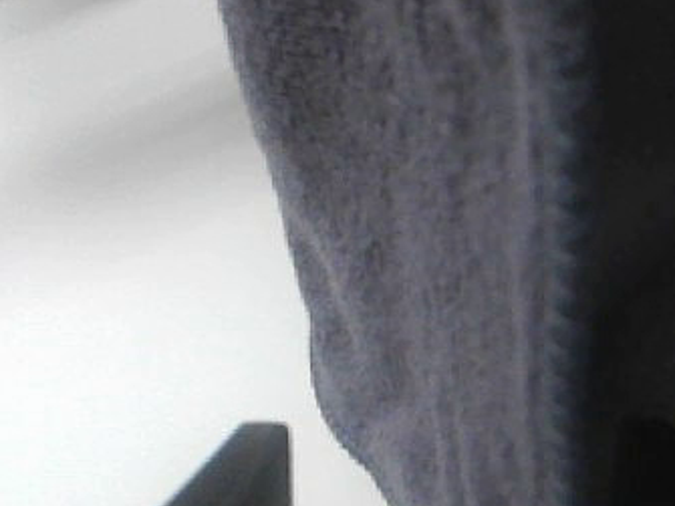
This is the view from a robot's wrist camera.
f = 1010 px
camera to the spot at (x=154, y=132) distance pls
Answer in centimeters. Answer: 25.6 centimeters, roughly.
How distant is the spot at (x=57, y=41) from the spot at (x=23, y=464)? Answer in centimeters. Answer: About 12.4 centimeters.
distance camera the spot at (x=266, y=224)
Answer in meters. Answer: The camera is 0.230 meters from the spot at (x=266, y=224).
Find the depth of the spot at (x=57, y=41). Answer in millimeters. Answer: It's 286 millimeters away.
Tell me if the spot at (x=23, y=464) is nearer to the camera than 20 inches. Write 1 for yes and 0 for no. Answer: 1
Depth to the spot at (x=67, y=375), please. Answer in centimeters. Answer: That's 22.3 centimeters.
